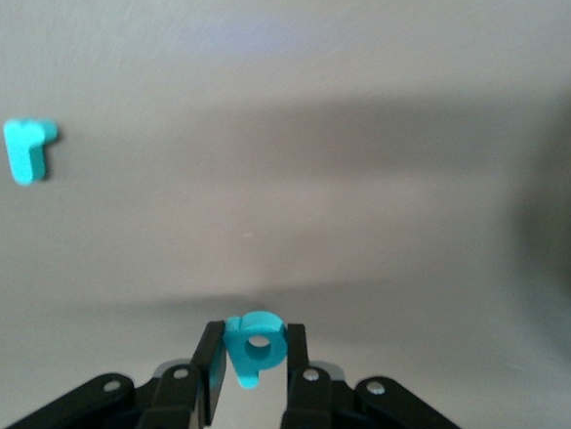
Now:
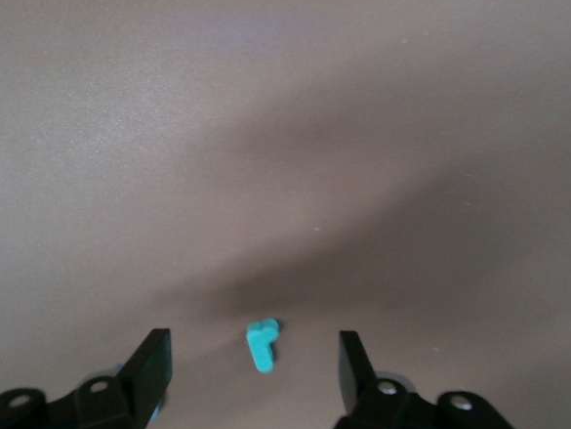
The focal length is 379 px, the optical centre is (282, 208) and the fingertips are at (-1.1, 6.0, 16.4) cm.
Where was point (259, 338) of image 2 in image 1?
[19, 137]
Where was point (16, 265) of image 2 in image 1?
out of view
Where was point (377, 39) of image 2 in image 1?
out of view
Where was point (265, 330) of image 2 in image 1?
[29, 129]
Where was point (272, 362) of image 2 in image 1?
[36, 174]
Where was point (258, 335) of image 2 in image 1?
[19, 133]
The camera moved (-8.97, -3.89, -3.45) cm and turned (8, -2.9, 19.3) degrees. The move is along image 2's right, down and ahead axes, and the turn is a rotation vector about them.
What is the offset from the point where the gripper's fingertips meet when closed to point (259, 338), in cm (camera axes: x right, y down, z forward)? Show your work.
In image 1: (19, 137)
Lens distortion: small
With the camera's turn undone = (19, 137) rotated by (-8, 2.9, -19.3) degrees = (47, 275)
Disparity in x = 47 − 259 = -212 px
Pixels from centre = 47 − 282 = -235 px
Depth = (focal length × move right − pixels from centre × move ahead) ÷ disparity = (379 × (-8.97) − (-235) × (-3.45)) ÷ (-212) = (-3399.63 − 810.75) ÷ (-212) = -4210.38 ÷ (-212) = 19.9 cm
Right of the camera = (x − centre x) × depth ÷ focal length = (259 − 282) × 19.9 ÷ 379 = -1.2 cm
Down from the camera = (y − centre y) × depth ÷ focal length = (338 − 208) × 19.9 ÷ 379 = 6.8 cm
Offset = (right, down, depth) − fingertips = (-1.2, 6.8, 19.9) − (-1.1, 6.0, 16.4) = (-0.1, 0.8, 3.5) cm
Between the fingers? no
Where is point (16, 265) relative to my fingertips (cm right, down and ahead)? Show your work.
In image 1: out of view, so can't triangulate
Estimated depth ≈ 19.0 cm
Right of the camera ≈ -13.5 cm
Down from the camera ≈ 2.9 cm
Offset = (right, down, depth) − fingertips = (-13.5, 2.9, 19.0) − (-1.1, 6.0, 16.4) = (-12.4, -3.1, 2.6) cm
Between the fingers? no
